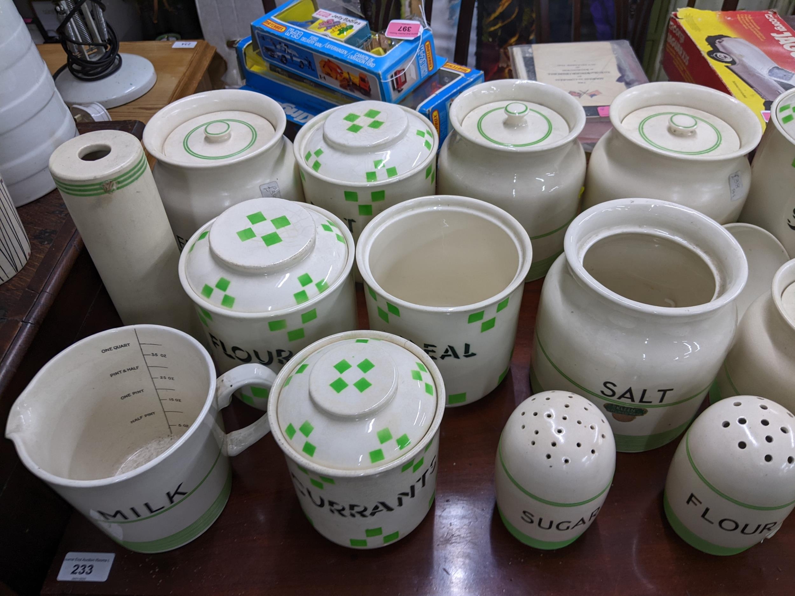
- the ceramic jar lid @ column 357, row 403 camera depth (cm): 52.0
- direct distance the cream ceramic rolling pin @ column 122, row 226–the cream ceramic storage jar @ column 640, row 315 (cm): 36.4
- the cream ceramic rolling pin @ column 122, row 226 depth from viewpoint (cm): 60.0
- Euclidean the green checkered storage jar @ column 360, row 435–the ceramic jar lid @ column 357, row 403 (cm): 2.0
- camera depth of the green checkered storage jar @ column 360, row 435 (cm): 51.6
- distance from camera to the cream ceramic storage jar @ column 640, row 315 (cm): 54.3
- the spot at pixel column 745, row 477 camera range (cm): 50.5
